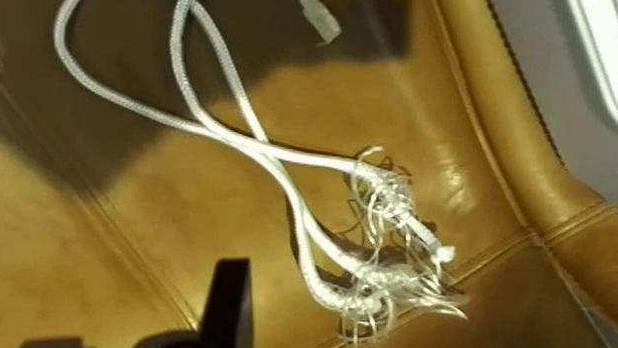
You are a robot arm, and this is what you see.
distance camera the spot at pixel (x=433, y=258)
426 millimetres
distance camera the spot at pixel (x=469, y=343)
400 millimetres
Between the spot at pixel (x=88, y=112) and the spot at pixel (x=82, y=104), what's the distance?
5 millimetres
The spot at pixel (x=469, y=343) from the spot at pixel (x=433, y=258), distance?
54 millimetres
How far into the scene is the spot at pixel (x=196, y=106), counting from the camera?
384 millimetres
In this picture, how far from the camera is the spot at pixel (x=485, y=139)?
429 millimetres
